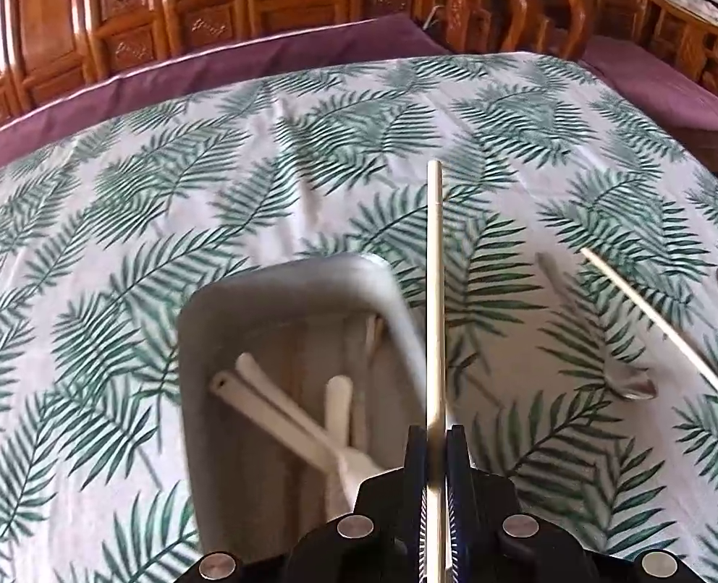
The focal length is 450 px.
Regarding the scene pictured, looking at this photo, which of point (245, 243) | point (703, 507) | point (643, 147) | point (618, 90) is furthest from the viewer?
point (618, 90)

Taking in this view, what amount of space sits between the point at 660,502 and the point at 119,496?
1.056ft

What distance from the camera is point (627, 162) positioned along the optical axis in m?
0.423

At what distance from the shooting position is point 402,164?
40.4 cm

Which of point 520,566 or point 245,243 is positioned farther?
point 245,243

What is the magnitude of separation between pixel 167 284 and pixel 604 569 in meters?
0.327

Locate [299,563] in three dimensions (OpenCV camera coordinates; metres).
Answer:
(-0.012, 0.045, 0.064)

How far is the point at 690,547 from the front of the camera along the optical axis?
0.173 meters

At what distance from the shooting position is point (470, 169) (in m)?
0.399

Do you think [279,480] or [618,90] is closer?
[279,480]

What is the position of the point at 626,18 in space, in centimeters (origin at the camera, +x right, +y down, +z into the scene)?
(85.6, -98.0, 111.7)

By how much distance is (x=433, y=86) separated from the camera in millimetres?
522

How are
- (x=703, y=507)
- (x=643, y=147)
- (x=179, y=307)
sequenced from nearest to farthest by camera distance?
1. (x=703, y=507)
2. (x=179, y=307)
3. (x=643, y=147)

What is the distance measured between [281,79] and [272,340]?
0.415m

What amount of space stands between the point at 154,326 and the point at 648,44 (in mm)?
1652

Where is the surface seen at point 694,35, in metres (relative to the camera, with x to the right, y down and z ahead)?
(0.969, -0.834, 0.910)

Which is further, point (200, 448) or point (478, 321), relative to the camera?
point (478, 321)

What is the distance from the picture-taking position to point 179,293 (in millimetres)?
311

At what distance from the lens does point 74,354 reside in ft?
0.926

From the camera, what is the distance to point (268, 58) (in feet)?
2.909

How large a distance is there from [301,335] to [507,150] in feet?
0.955

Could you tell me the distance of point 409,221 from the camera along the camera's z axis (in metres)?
0.351

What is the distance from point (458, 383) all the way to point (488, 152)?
0.262 meters
